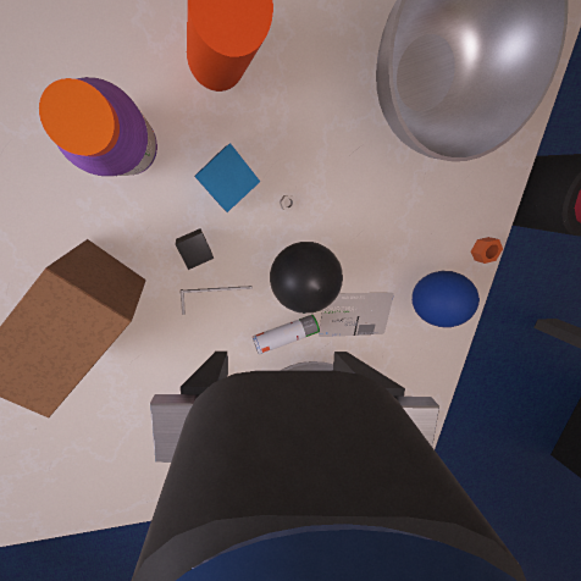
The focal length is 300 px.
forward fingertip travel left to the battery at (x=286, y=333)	160 mm
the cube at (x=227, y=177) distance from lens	235 mm
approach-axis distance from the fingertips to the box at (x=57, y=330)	48 mm
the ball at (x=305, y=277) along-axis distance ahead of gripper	109 mm
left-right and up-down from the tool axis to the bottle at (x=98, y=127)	83 mm left, then 108 mm up
